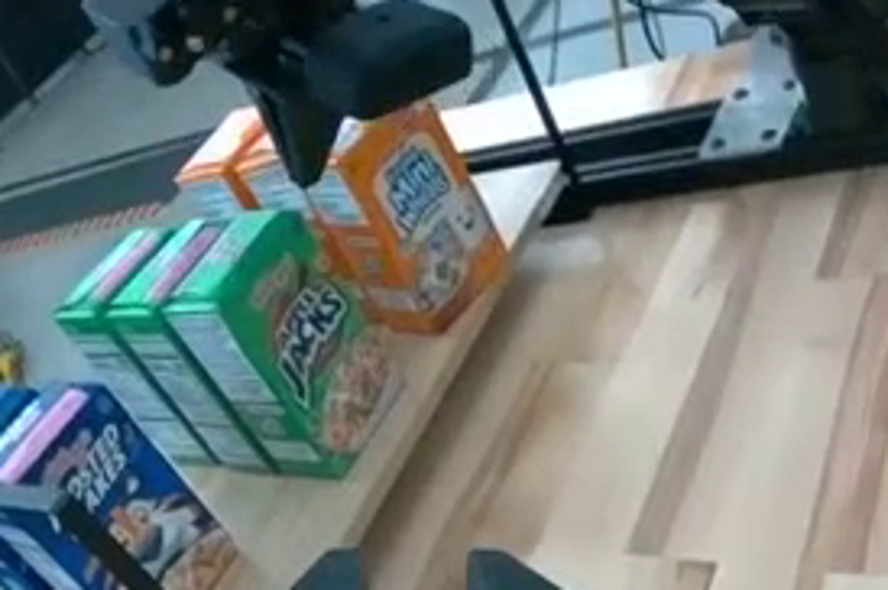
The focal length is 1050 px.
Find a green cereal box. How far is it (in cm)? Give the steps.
Position in the image: (286, 342)
Edges: (214, 242), (365, 441)
Size in the image = √((365 − 214)² + (441 − 242)²) = 250 px
True size ≈ 12.9 cm
Depth = focal length × true size ÷ size in the image = 1050 × 12.9 ÷ 250 = 54.2 cm
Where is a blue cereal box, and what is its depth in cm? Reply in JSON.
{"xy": [85, 452], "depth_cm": 47.2}
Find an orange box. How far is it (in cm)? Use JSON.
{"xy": [409, 228], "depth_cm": 56.5}
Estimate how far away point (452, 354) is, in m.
0.577
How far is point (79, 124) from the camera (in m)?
5.029
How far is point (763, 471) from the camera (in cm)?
46.8
